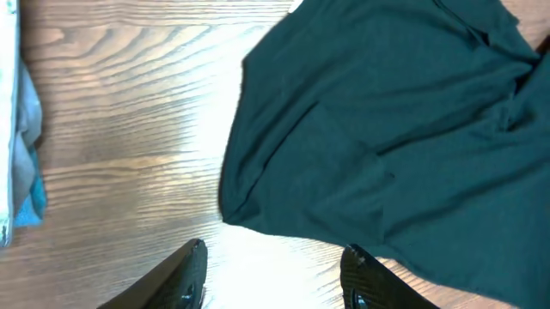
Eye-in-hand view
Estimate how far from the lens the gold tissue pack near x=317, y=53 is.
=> I can't see the gold tissue pack here.
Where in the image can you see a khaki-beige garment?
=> I can't tell, because I don't see any khaki-beige garment.
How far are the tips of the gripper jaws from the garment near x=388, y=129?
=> 12 inches
